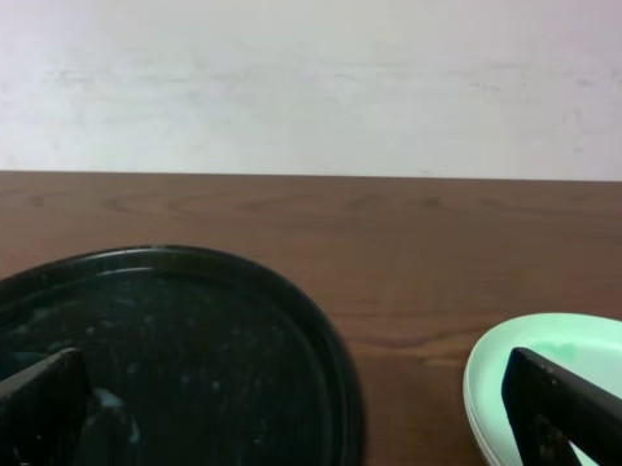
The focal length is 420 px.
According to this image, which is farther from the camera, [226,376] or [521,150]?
[521,150]

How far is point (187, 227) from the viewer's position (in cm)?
47.9

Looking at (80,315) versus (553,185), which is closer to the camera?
(80,315)

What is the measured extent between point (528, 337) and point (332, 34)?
39.9 centimetres

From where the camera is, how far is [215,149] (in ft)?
1.951

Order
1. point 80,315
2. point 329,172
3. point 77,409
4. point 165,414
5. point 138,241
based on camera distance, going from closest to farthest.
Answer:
point 77,409 → point 165,414 → point 80,315 → point 138,241 → point 329,172

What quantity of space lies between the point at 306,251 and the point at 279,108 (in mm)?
228

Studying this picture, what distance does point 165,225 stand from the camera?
1.586 ft

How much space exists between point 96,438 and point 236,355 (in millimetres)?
102

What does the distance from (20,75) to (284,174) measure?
1.328 feet

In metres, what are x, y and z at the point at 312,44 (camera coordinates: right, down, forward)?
(0.002, -0.232, 0.516)

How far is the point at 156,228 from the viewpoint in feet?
1.568

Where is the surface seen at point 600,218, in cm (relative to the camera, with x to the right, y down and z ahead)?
(31.4, -1.6, 47.1)

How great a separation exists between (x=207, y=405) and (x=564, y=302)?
29.2 cm

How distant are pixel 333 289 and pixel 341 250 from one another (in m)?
0.065

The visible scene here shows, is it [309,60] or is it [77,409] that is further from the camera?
[309,60]

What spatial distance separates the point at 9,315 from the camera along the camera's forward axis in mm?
344

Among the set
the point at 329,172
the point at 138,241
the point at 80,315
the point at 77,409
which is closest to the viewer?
the point at 77,409

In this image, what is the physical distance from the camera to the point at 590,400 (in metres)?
0.073

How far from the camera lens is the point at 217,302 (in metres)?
0.355

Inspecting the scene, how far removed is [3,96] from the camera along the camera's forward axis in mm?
593

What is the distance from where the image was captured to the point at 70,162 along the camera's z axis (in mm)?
631

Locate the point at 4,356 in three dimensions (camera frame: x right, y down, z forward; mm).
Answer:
(-234, 95, 307)
